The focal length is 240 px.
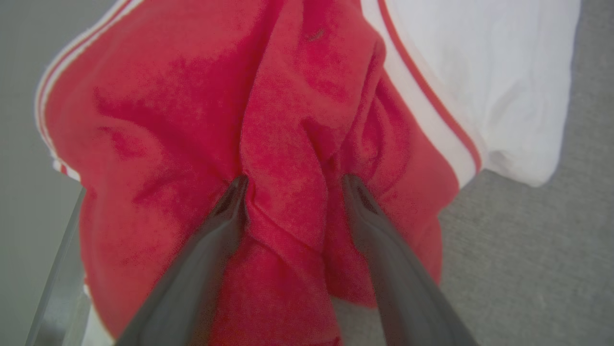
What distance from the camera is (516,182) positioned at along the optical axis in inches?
4.10

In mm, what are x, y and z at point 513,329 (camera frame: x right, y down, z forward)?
(92, 72, 97)

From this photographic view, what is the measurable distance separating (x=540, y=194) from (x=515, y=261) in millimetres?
32

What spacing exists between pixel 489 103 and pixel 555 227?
0.063 metres

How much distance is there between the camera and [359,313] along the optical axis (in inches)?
3.78

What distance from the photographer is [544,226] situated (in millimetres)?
100

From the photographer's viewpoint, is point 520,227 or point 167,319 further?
point 520,227

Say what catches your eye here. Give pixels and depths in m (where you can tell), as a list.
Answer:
- garment [158, 119]
- white sleeve [480, 71]: 0.109 m

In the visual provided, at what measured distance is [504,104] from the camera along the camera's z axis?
0.106m

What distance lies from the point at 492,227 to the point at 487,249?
0.010 meters

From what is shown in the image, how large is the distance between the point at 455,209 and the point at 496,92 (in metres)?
0.059

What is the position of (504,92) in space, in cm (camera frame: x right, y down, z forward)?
(9.4, -3.4, 10.7)

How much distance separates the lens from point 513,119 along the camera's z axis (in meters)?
0.106

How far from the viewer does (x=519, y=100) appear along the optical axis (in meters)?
0.107

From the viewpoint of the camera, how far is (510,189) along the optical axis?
0.104 m

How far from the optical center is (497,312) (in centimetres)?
9.8

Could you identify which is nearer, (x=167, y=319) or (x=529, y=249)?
(x=167, y=319)
